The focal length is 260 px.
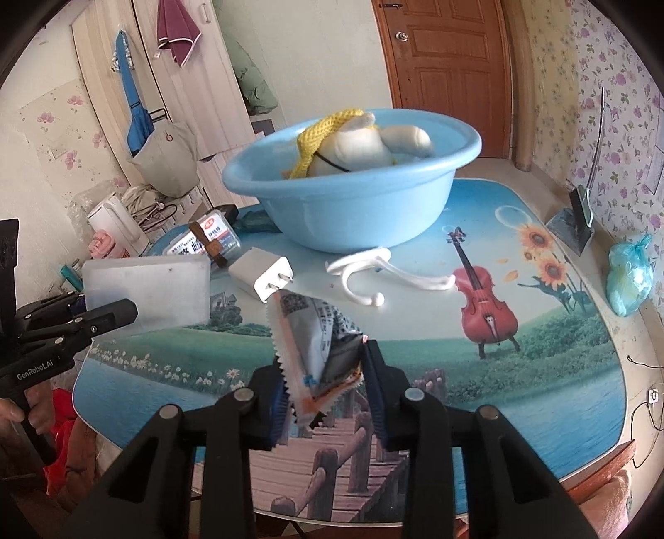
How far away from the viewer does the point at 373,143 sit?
0.175 meters

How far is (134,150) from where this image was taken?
654 mm

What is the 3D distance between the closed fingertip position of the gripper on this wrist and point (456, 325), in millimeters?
92

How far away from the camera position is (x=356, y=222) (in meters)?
0.183

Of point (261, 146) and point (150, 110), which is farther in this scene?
point (150, 110)

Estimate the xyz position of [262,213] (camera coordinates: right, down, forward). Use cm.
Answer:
(-8.6, -8.5, 31.3)

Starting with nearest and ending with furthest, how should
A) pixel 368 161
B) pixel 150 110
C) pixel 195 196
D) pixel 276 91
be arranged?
pixel 368 161 → pixel 150 110 → pixel 195 196 → pixel 276 91

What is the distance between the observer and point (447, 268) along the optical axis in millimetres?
196

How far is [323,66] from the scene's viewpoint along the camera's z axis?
3.564ft

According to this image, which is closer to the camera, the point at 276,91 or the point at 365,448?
the point at 365,448

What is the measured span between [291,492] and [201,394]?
98 mm

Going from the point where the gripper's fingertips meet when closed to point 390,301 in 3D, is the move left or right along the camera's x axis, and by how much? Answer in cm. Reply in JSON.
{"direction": "right", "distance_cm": 4.5}

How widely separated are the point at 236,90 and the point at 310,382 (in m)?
0.947

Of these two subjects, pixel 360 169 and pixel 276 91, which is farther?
pixel 276 91

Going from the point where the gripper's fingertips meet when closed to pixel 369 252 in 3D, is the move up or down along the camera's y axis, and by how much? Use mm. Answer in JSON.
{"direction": "up", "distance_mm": 58}

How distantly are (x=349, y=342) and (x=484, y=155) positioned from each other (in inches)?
76.39

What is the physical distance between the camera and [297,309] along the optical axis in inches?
4.01

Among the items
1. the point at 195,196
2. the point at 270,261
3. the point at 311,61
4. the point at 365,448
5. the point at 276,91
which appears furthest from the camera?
the point at 276,91

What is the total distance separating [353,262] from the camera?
20.2cm

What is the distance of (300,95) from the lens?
1234 millimetres

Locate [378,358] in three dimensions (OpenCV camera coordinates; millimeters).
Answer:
(19, 30, 93)

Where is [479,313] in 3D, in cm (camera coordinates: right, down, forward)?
(10.9, 2.4, 16.0)

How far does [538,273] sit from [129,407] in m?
0.386

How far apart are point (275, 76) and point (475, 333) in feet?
5.355

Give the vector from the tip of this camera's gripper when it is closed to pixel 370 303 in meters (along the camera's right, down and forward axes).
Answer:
(0.030, -0.019, 0.058)

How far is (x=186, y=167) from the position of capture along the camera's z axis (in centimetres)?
80.9

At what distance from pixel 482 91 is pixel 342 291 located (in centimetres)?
178.3
